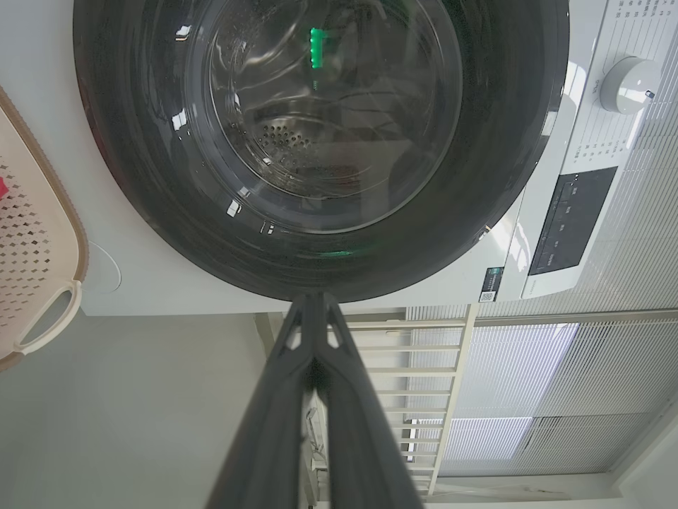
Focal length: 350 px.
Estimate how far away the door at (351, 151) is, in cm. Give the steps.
Real span ≈ 45.8 cm
Edge pixels: (102, 151), (541, 151)
Span in the image = 541 - 102 = 439 px
Distance from the camera = focal length · real span / span in the image = 350 · 45.8 / 439 = 36.5 cm
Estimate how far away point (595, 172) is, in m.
0.398
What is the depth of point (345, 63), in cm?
38.3
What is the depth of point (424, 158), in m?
0.399
